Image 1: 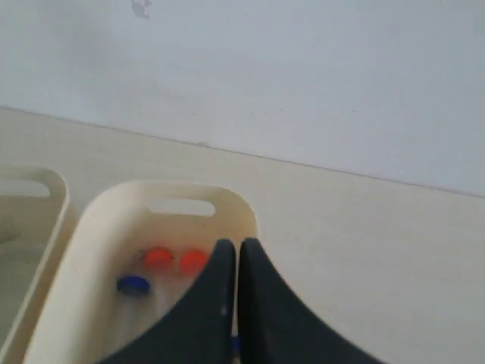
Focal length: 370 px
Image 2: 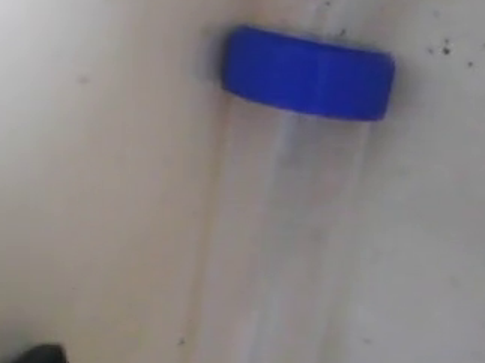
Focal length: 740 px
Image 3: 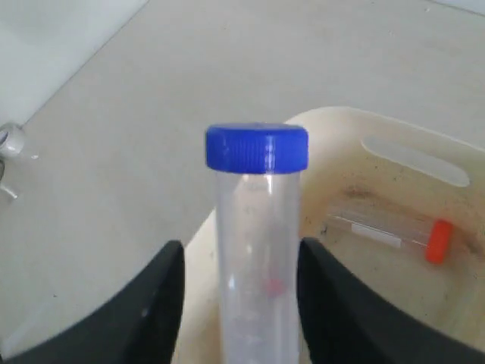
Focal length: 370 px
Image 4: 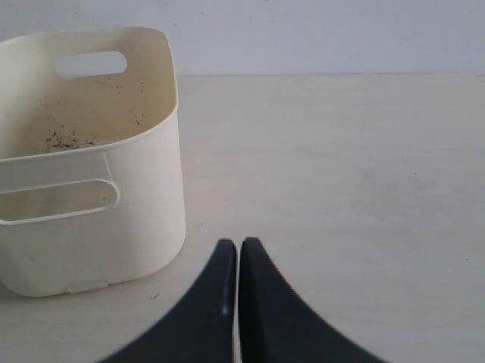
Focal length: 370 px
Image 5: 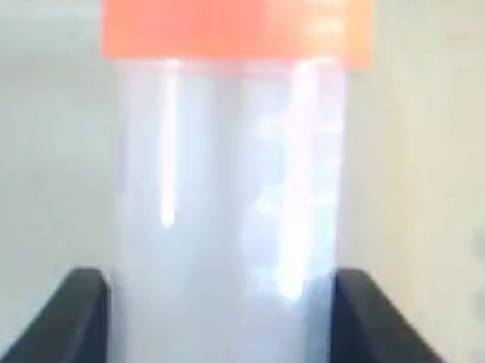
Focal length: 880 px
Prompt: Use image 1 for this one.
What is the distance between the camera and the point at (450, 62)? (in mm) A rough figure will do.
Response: Relative to the camera, the point at (450, 62) sits at a depth of 448 mm.

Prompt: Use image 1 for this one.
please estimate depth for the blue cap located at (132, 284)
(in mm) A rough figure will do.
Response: Measured from the camera, the blue cap located at (132, 284) is 450 mm away.

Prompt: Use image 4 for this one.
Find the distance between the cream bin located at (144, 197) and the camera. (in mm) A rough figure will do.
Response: The distance between the lens and the cream bin located at (144, 197) is 261 mm.

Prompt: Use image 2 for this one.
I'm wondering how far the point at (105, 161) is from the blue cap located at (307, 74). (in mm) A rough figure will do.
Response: The distance of the blue cap located at (307, 74) from the point at (105, 161) is about 38 mm.

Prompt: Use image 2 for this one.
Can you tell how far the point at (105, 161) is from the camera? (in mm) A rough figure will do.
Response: Relative to the camera, the point at (105, 161) sits at a depth of 125 mm.

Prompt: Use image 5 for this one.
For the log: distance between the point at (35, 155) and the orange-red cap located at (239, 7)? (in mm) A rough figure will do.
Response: The direct distance between the point at (35, 155) and the orange-red cap located at (239, 7) works out to 144 mm.

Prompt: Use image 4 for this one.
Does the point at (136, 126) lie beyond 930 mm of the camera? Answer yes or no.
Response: no

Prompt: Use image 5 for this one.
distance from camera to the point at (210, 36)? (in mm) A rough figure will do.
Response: The point at (210, 36) is at a depth of 86 mm.

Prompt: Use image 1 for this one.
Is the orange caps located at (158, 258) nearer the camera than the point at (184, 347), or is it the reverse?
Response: In the comparison between the orange caps located at (158, 258) and the point at (184, 347), the closer to the camera is the point at (184, 347).

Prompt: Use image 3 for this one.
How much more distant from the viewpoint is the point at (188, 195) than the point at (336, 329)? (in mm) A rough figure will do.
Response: Relative to the point at (336, 329), the point at (188, 195) is further back by 391 mm.

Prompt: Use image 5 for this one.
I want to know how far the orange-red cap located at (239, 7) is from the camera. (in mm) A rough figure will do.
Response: The camera is separated from the orange-red cap located at (239, 7) by 85 mm.

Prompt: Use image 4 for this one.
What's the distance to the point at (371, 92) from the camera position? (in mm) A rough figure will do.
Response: The depth at the point at (371, 92) is 594 mm.

